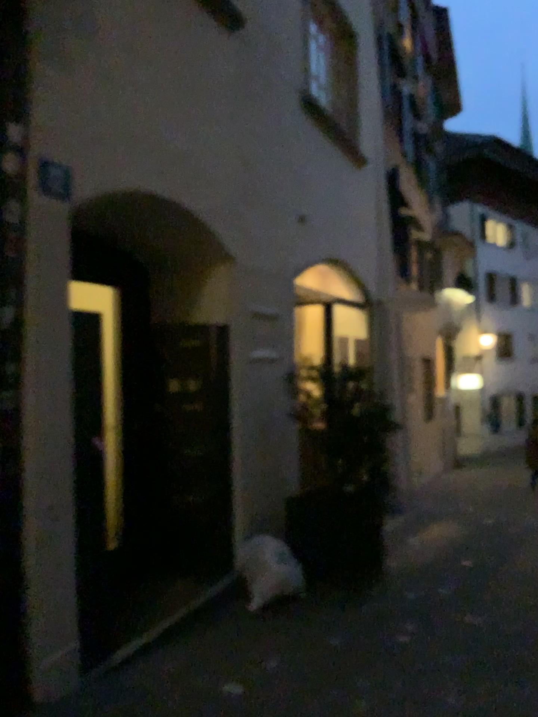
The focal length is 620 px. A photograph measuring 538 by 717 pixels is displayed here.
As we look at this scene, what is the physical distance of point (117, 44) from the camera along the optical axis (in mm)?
3006

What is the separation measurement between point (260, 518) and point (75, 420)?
6.80ft

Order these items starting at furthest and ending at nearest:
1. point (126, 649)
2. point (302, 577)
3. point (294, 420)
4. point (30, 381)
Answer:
point (294, 420) → point (302, 577) → point (126, 649) → point (30, 381)

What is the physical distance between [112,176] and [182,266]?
1.36 m

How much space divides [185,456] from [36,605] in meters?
1.68

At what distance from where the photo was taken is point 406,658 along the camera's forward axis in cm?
308

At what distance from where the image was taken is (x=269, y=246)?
458cm

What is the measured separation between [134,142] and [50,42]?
608 mm

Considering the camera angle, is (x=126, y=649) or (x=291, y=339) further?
(x=291, y=339)

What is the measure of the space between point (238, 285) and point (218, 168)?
79 cm

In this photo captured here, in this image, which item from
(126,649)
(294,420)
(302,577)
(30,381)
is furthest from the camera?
(294,420)

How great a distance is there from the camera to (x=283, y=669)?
2.90 metres

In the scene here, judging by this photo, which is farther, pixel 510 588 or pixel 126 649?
pixel 510 588

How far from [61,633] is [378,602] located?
2077 mm

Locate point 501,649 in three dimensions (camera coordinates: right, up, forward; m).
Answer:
(1.23, -1.58, 3.25)

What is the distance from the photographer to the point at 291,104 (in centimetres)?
496

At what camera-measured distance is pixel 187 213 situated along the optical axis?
3.64 m

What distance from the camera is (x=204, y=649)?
3102 mm

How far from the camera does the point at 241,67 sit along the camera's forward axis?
419 cm

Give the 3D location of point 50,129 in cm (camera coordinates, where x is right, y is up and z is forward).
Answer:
(-92, 94, 260)

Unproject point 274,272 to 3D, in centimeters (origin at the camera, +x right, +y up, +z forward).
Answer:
(5, 60, 464)

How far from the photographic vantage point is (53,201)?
260 cm

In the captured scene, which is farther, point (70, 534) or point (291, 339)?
point (291, 339)
